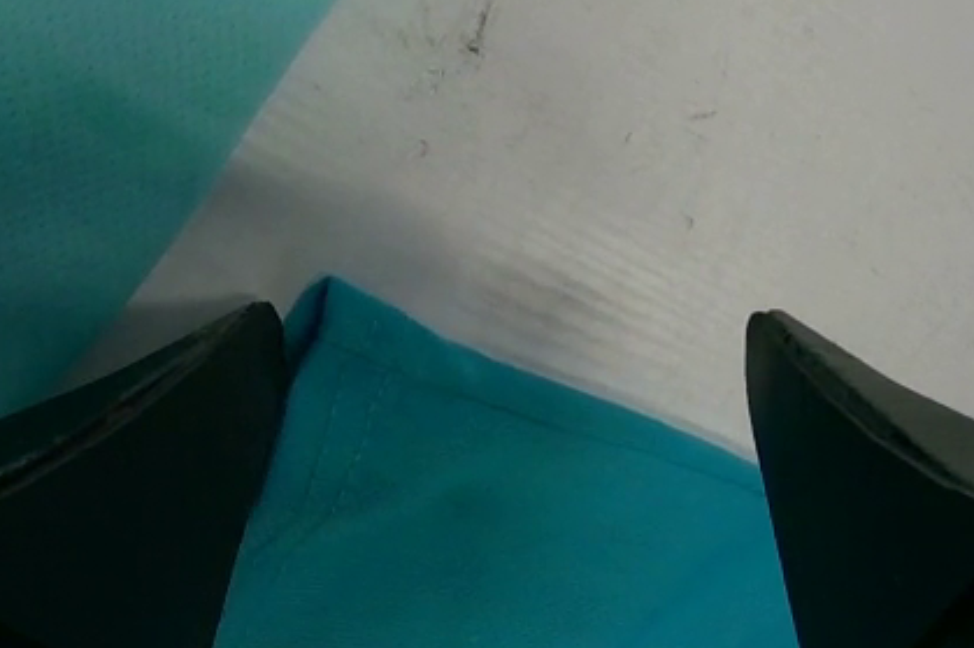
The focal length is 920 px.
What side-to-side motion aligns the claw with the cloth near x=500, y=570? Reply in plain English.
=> It's 0.004m to the left.
